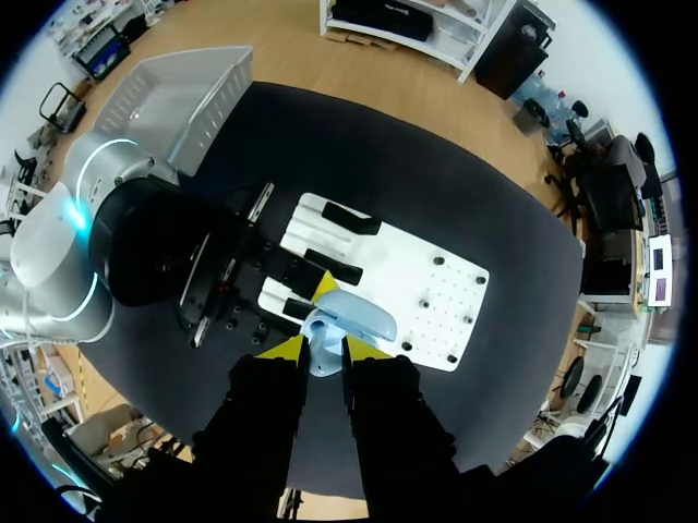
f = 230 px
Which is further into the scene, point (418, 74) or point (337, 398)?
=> point (418, 74)
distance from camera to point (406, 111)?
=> about 1124 mm
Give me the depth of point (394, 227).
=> about 297 mm
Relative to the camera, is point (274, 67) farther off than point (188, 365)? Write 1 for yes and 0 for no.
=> 1
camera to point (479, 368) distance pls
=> about 285 mm
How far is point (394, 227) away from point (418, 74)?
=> about 1573 mm
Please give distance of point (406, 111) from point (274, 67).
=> about 919 mm
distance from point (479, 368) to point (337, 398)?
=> about 230 mm
